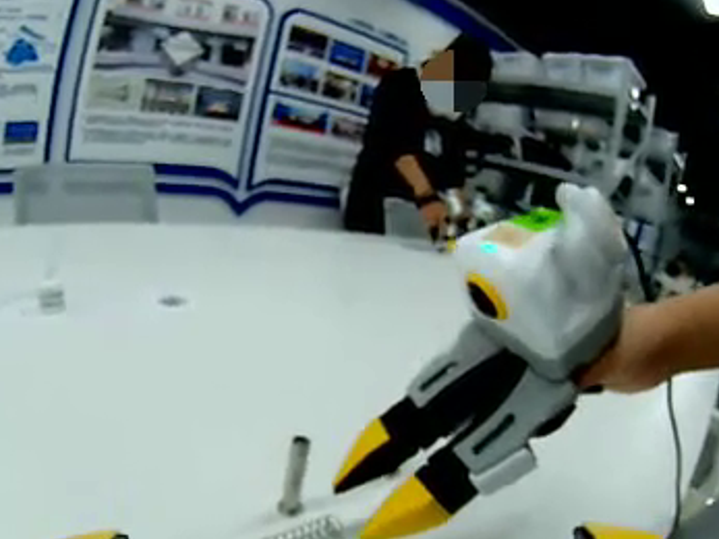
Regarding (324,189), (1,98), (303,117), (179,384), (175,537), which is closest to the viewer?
(175,537)

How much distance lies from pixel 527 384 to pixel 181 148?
224.4cm

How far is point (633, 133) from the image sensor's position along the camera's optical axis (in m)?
2.535

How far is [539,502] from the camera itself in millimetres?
300

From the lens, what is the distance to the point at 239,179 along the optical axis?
2350 mm

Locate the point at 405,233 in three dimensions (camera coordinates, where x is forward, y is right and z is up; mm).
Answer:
(1658, 172, 139)

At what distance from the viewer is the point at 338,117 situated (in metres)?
2.623

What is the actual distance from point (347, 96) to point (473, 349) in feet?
8.633

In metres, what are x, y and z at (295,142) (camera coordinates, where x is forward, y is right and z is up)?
(2.494, -0.369, 0.756)

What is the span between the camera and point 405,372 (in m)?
0.498

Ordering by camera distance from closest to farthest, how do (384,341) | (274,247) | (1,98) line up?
(384,341)
(274,247)
(1,98)

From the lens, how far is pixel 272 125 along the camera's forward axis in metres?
2.369

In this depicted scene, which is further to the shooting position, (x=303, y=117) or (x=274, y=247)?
(x=303, y=117)

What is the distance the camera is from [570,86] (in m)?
2.271

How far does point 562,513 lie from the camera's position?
290 millimetres

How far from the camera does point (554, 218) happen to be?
187mm

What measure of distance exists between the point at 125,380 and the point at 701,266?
17.528 feet

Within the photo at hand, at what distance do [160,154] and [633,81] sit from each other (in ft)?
8.706

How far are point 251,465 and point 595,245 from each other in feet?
0.866

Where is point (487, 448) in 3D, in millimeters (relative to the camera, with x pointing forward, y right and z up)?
(189, 62, -83)

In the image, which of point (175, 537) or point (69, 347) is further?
point (69, 347)

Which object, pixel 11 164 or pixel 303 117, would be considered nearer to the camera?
pixel 11 164
